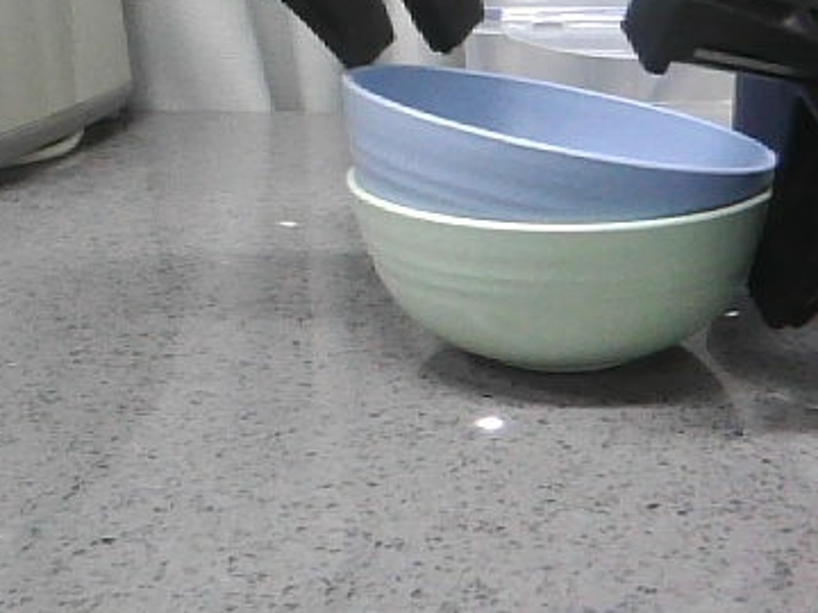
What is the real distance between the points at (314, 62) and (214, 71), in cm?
6.5
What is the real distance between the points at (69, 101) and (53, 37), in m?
0.03
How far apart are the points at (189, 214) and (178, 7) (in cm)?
13.4
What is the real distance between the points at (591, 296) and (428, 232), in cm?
4.7
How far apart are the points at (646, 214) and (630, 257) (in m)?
0.01
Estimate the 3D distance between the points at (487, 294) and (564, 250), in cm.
2.6
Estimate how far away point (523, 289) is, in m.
0.30
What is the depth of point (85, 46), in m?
0.62
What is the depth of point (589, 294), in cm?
30.0
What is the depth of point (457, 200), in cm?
29.3
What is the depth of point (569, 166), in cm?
28.2
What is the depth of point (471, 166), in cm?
28.7
